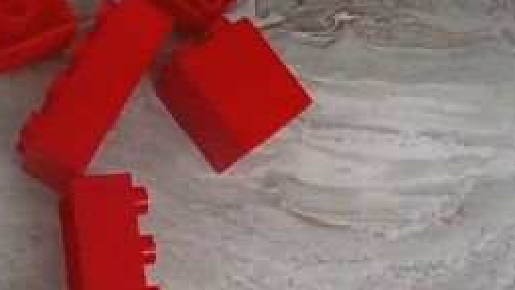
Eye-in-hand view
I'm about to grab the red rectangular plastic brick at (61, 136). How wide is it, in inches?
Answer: 0.9
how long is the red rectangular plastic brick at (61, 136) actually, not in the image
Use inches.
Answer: 2.7
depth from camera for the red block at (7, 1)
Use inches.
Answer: 10.4
